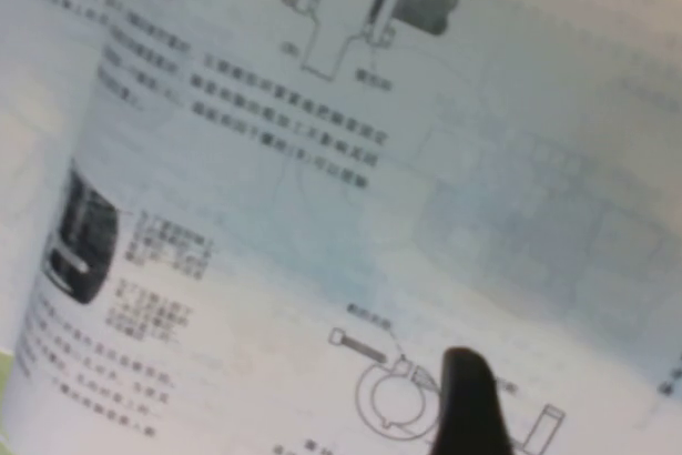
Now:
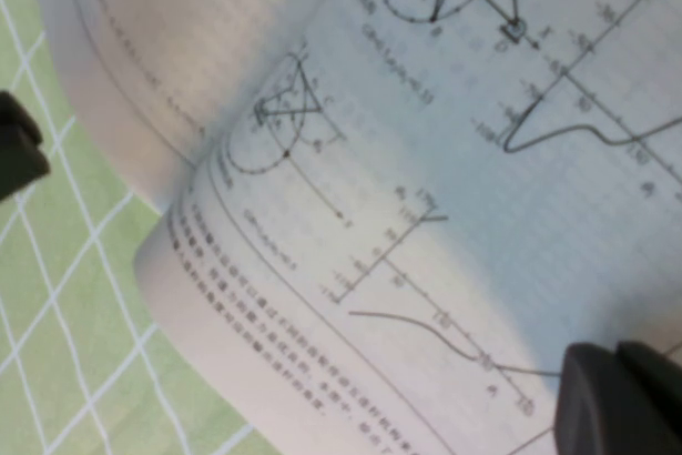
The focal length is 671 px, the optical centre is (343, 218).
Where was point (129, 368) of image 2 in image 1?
out of view
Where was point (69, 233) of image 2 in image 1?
out of view
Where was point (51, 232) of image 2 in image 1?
out of view
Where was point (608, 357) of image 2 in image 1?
on the gripper
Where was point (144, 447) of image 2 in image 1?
out of view
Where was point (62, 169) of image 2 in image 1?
out of view
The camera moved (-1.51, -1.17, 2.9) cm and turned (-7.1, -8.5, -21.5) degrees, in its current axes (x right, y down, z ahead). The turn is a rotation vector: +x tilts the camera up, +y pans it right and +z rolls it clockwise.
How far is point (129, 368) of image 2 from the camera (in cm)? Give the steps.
Match in image 1: out of view, so can't triangulate
Estimated depth ≈ 24.3 cm
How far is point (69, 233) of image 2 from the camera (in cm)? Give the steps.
Match in image 1: out of view, so can't triangulate
Estimated depth ≈ 27.0 cm
